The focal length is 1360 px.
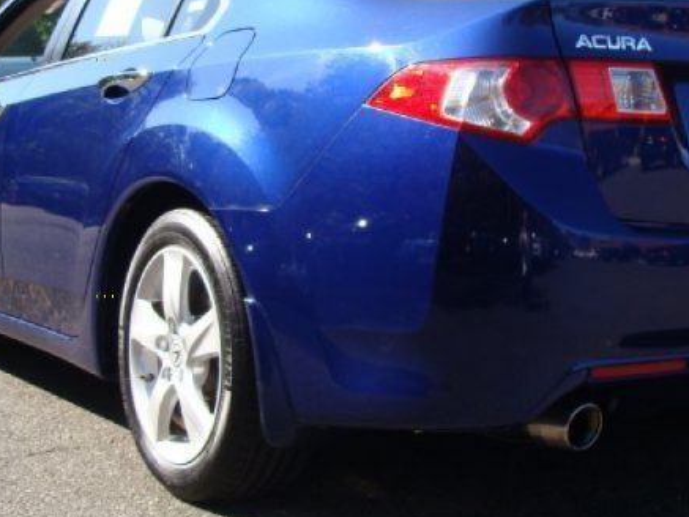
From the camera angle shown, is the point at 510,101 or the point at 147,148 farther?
the point at 147,148

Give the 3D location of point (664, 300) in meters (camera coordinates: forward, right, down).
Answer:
(2.83, 0.67, 0.09)

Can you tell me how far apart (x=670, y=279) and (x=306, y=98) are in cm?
92

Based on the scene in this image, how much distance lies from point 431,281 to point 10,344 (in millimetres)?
3528

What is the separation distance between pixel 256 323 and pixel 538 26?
36.9 inches

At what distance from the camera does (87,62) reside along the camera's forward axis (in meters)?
4.16

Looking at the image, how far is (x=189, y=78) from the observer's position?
11.5 ft

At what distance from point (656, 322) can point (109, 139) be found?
1.69 metres

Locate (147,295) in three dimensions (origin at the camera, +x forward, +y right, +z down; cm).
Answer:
(366, -53, 10)

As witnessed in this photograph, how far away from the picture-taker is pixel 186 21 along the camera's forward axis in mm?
3773

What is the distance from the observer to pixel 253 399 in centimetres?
324

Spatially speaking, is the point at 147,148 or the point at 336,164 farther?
the point at 147,148

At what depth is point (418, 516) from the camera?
351 centimetres

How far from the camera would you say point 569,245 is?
274 cm

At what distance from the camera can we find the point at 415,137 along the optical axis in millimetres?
2837

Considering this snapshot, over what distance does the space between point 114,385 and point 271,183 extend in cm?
226

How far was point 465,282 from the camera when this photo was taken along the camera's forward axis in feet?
9.05

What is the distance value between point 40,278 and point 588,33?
2.06 meters

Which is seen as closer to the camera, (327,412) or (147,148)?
(327,412)

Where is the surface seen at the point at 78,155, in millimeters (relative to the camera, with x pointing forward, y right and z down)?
(3955, -769, -299)

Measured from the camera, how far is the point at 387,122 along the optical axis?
2.90m
